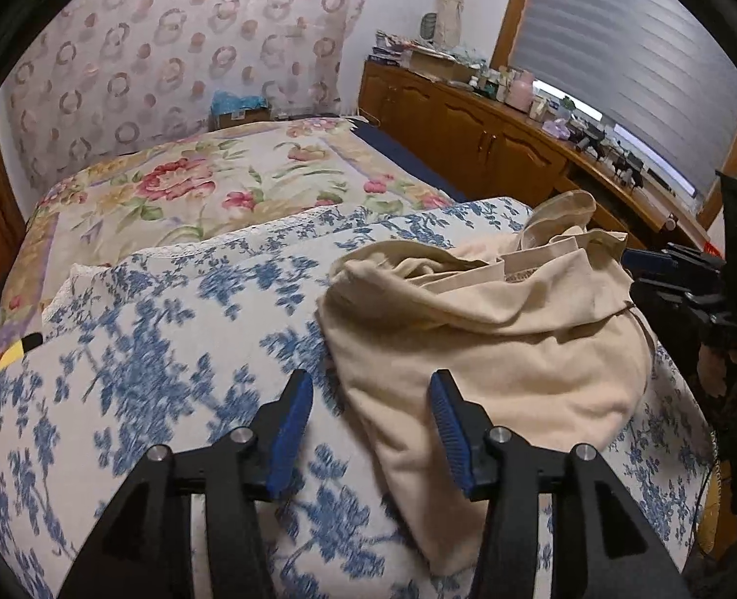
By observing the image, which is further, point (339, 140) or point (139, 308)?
point (339, 140)

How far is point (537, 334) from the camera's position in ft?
0.454

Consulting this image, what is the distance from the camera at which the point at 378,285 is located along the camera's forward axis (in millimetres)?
130

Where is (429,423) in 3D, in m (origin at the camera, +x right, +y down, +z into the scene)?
(0.026, 0.053, 0.119)

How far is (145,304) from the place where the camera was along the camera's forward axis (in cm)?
15.9

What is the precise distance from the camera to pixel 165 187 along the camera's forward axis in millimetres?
697

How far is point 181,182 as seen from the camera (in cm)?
72.3

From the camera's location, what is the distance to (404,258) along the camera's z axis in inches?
6.28

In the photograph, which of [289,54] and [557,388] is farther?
[289,54]

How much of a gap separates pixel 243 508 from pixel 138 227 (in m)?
0.789

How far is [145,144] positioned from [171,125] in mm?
198

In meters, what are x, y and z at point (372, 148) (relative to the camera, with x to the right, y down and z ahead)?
(0.012, -0.561, 1.019)

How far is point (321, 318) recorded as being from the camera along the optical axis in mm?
162

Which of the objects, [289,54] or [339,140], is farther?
[289,54]

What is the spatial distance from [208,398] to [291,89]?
6.494 feet

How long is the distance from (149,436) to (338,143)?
3.623 ft

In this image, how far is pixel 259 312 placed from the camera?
0.173 m

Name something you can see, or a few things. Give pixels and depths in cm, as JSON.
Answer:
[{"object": "blue-flowered quilt", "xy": [156, 346], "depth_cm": 14.4}, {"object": "garment", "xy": [493, 327], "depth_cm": 13.4}, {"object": "floral blanket", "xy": [191, 190], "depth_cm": 69.6}, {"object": "cluttered wooden cabinet", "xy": [473, 123], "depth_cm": 121.3}]
